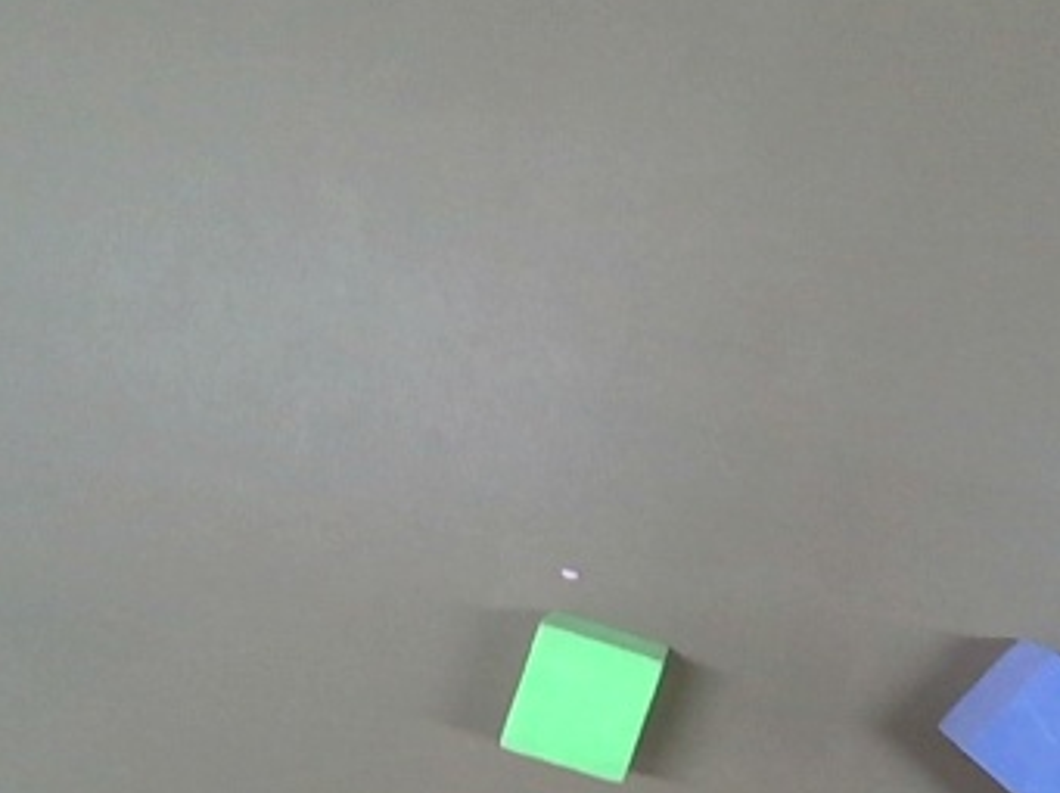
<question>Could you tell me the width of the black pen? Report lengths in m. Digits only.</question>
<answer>no black pen in view</answer>
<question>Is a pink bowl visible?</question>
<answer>no</answer>
